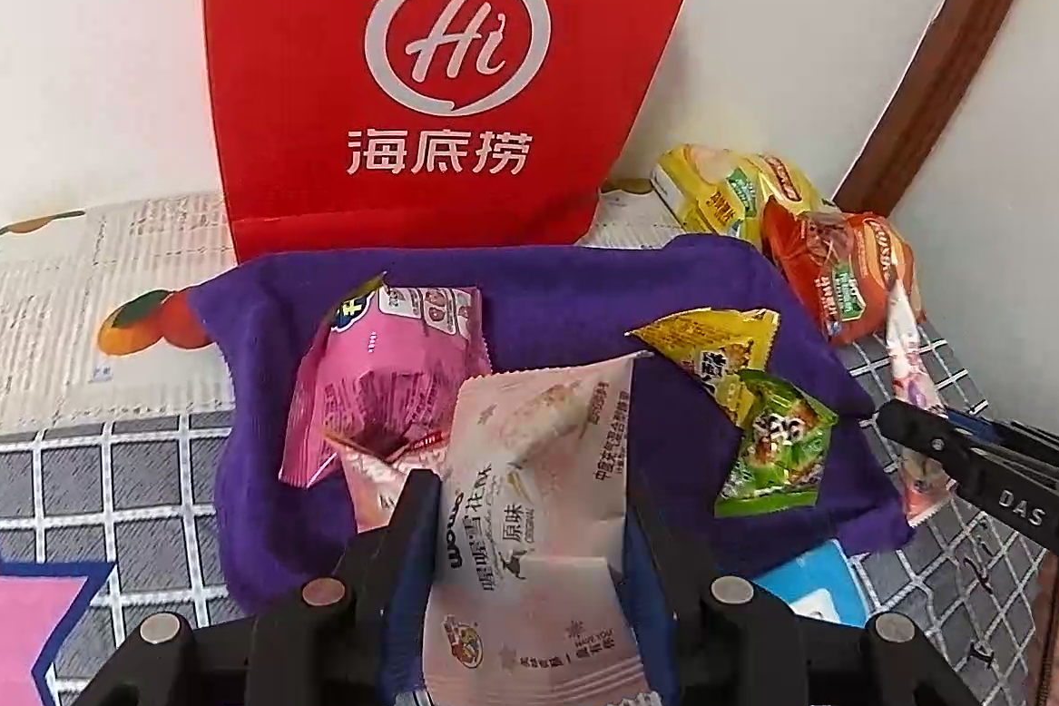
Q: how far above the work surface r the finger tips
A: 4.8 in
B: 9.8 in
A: A: 4.8 in
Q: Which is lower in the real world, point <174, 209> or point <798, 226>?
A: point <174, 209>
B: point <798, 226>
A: A: point <174, 209>
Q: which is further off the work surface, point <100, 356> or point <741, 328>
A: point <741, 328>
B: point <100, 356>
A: A: point <741, 328>
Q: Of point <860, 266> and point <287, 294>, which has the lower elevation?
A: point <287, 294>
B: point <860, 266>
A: A: point <287, 294>
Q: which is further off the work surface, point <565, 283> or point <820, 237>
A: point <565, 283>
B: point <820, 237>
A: B: point <820, 237>
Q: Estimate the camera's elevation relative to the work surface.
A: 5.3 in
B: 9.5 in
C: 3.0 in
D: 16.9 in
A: B: 9.5 in
